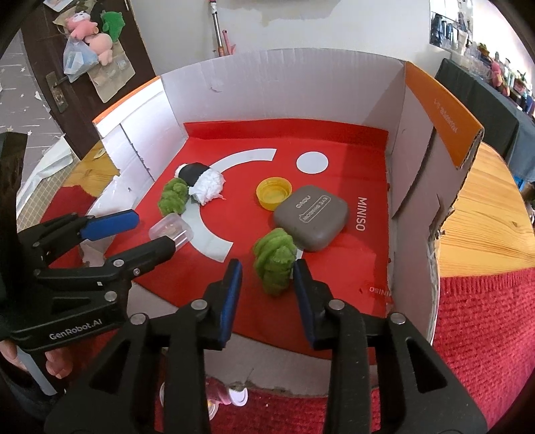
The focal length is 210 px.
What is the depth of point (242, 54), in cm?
16.1
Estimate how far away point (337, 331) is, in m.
0.063
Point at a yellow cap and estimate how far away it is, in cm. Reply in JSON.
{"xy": [273, 193], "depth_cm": 17.9}
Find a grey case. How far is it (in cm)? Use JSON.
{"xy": [309, 217], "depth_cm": 14.2}
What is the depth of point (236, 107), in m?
0.212
